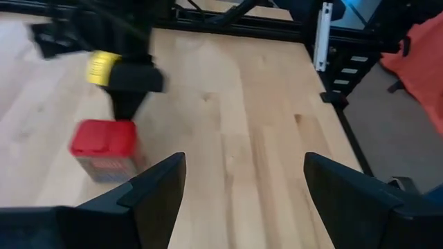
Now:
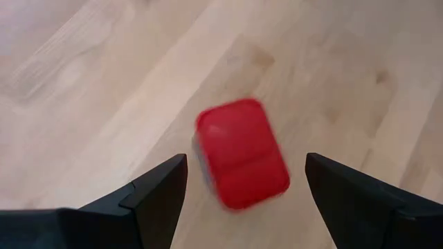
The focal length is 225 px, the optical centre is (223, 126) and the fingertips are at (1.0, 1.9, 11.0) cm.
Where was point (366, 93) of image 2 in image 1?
[202, 109]
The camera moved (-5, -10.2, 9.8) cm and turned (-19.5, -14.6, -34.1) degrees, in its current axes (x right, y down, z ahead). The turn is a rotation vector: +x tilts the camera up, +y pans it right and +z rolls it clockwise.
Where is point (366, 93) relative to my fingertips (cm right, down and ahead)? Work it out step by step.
Same point in image 1: (202, 109)
Lens distortion: small
With the camera's turn undone = (202, 109) rotated by (19.5, 14.6, 34.1) degrees = (296, 38)
Parallax in x = 296 - 366 = -70 px
Pixels from centre = 296 - 223 = 73 px
Depth = (focal length * move right - pixels from centre * move ahead) / parallax = (225 * (-5) - 73 * 9.8) / (-70) = (-1125 - 715.4) / (-70) = -1840.4 / (-70) = 26.3 cm
Right of the camera: about 16.9 cm
Down from the camera: about -3.9 cm
Offset = (right, down, depth) - fingertips = (16.9, -3.9, 26.3) - (1.0, 1.9, 11.0) = (15.9, -5.8, 15.3) cm
Between the fingers? no
